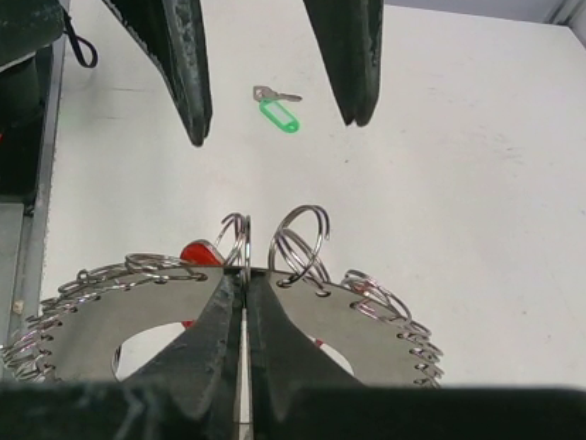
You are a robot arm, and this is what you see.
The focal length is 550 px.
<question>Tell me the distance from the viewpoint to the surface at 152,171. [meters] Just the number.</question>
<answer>0.477</answer>
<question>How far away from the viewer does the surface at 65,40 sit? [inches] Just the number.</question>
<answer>21.7</answer>
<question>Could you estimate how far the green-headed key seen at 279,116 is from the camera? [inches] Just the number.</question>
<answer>22.1</answer>
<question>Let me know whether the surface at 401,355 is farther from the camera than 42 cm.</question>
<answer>no</answer>
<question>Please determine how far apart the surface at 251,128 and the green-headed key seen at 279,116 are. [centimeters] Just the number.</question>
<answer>3.7</answer>
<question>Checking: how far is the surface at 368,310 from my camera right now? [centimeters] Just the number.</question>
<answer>15.7</answer>
